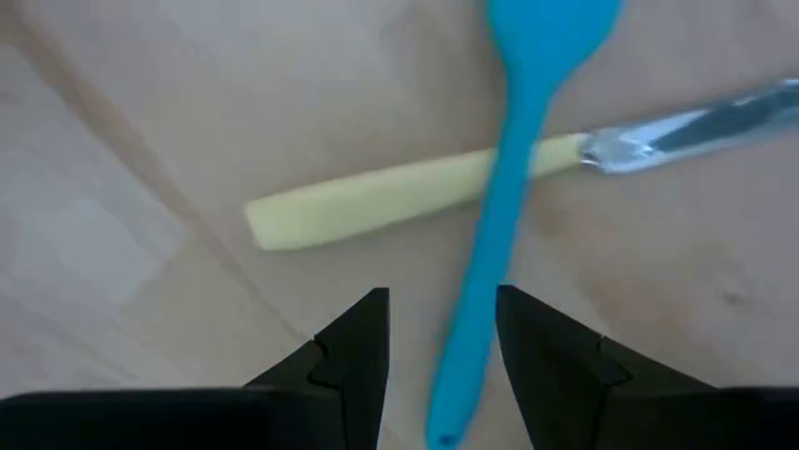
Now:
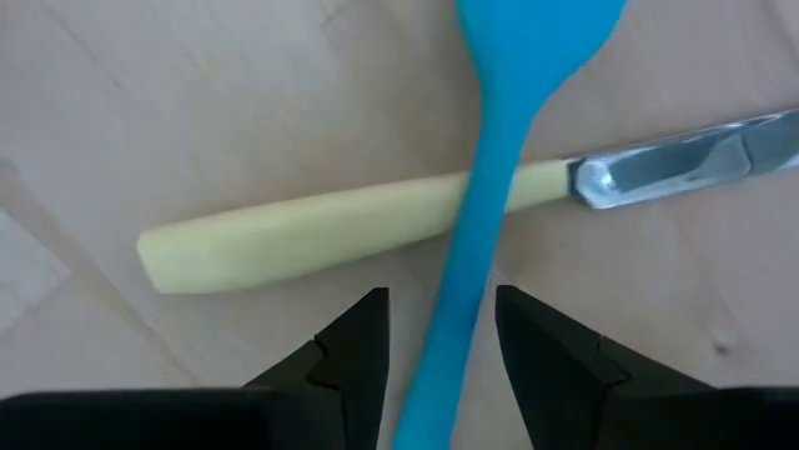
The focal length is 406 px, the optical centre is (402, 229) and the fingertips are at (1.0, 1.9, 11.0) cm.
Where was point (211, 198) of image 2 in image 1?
[296, 173]
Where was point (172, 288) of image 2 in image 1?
[273, 245]
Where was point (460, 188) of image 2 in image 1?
[489, 162]
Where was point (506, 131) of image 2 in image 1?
[526, 110]
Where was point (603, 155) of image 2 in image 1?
[611, 129]
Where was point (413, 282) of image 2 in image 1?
[457, 239]
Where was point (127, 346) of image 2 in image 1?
[235, 296]
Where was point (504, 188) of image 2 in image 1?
[526, 161]
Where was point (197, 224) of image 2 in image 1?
[290, 192]
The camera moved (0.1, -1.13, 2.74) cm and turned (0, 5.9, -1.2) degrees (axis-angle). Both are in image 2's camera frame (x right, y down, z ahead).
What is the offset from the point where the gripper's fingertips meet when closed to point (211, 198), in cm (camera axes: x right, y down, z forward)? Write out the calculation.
Match in image 1: (296, 173)
Lens distortion: small
Corrected for the turn = (296, 173) rotated by (0, -5.9, 1.2) degrees = (251, 168)
Disparity in x = 251 - 211 = 40 px
Pixels from centre = 251 - 402 = -151 px
Depth = (focal length * move right - pixels from centre * move ahead) / disparity = (406 * 0.1 - (-151) * 2.74) / 40 = (40.6 - (-413.74)) / 40 = 454.34 / 40 = 11.4 cm
Right of the camera = (x - centre x) * depth / focal length = (211 - 402) * 11.4 / 406 = -5.4 cm
Down from the camera = (y - centre y) * depth / focal length = (198 - 229) * 11.4 / 406 = -0.9 cm
Offset = (right, down, depth) - fingertips = (-5.4, -0.9, 11.4) - (1.0, 1.9, 11.0) = (-6.4, -2.8, 0.4) cm
Between the fingers? no
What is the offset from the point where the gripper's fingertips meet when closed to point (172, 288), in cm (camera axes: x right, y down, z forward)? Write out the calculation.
Match in image 1: (273, 245)
Lens distortion: small
Corrected for the turn = (273, 245) rotated by (0, -5.9, 1.2) degrees = (225, 242)
Disparity in x = 225 - 172 = 53 px
Pixels from centre = 225 - 402 = -177 px
Depth = (focal length * move right - pixels from centre * move ahead) / disparity = (406 * 0.1 - (-177) * 2.74) / 53 = (40.6 - (-484.98)) / 53 = 525.58 / 53 = 9.9 cm
Right of the camera = (x - centre x) * depth / focal length = (172 - 402) * 9.9 / 406 = -5.6 cm
Down from the camera = (y - centre y) * depth / focal length = (288 - 229) * 9.9 / 406 = 1.4 cm
Offset = (right, down, depth) - fingertips = (-5.6, 1.4, 9.9) - (1.0, 1.9, 11.0) = (-6.6, -0.5, -1.1) cm
Between the fingers? no
